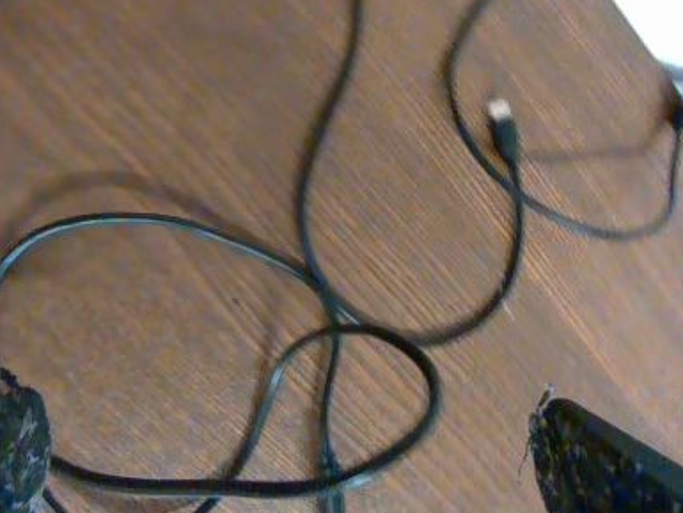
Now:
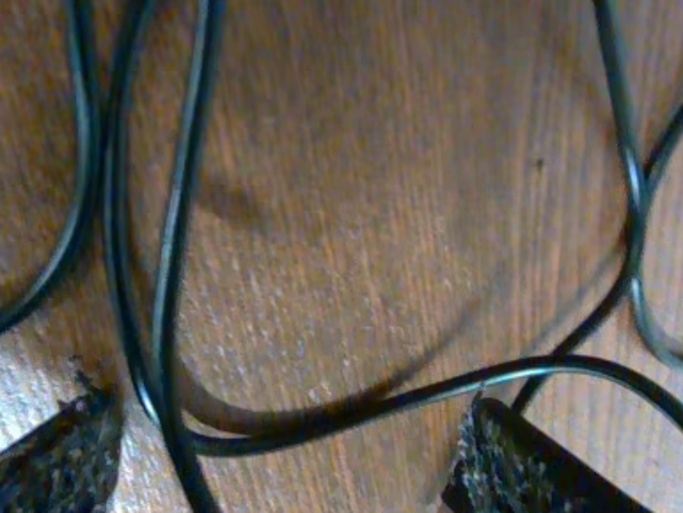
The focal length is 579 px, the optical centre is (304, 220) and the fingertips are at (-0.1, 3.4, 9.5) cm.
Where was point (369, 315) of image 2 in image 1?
[190, 429]
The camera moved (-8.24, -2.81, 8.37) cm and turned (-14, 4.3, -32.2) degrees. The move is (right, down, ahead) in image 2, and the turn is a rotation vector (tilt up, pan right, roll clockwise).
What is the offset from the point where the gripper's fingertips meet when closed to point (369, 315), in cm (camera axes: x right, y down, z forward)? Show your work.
Same point in image 1: (190, 429)
Lens distortion: small
Corrected for the turn = (190, 429) rotated by (14, -4.3, 32.2) degrees = (97, 188)
Shift in x = 97 - 369 = -272 px
Pixels from centre = 97 - 304 = -207 px
Depth = (focal length × move right - pixels from centre × move ahead) / shift = (579 × (-8.24) - (-207) × 8.37) / (-272) = (-4770.96 - (-1732.59)) / (-272) = -3038.37 / (-272) = 11.2 cm
Right of the camera = (x - centre x) × depth / focal length = (369 - 304) × 11.2 / 579 = 1.3 cm
Down from the camera = (y - centre y) × depth / focal length = (315 - 220) × 11.2 / 579 = 1.8 cm
From the fingertips = (right, down, depth) - fingertips = (1.3, 1.8, 11.2) - (-0.1, 3.4, 9.5) = (1.4, -1.6, 1.7) cm
Would closing now pinch that exact spot? no
